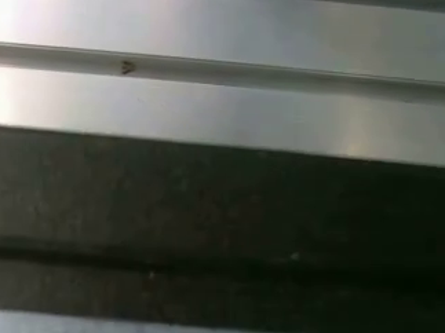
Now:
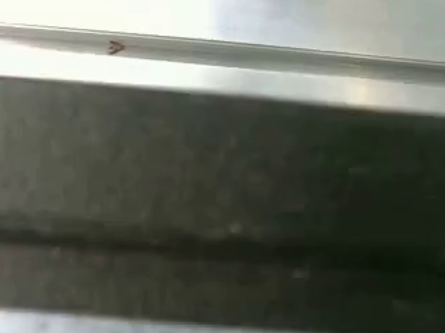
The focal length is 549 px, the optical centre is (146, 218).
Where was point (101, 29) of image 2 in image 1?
[112, 50]
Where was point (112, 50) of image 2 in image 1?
[125, 70]
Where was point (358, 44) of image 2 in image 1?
[362, 65]
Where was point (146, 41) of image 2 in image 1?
[158, 62]
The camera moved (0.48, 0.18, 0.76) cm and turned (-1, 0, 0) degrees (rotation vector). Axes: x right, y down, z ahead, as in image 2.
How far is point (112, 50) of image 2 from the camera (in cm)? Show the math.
In image 1: (125, 70)
Lens distortion: small
With the camera's turn undone = (125, 70) rotated by (1, 0, 0) degrees = (125, 60)
Parallax in x = 125 - 112 = 13 px
Pixels from centre = 125 - 146 = -21 px
Depth = (focal length * move right - pixels from centre * move ahead) / parallax = (549 * 0.48 - (-21) * 0.76) / 13 = (263.52 - (-15.96)) / 13 = 279.48 / 13 = 21.5 cm
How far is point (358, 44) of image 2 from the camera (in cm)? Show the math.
In image 1: (362, 65)
Lens distortion: small
With the camera's turn undone = (362, 65) rotated by (1, 0, 0) degrees = (363, 55)
Parallax in y = 55 - 44 = 11 px
Pixels from centre = 55 - 218 = -163 px
Depth = (focal length * move down - pixels from centre * move ahead) / parallax = (549 * 0.18 - (-163) * 0.76) / 11 = (98.82 - (-123.88)) / 11 = 222.7 / 11 = 20.2 cm
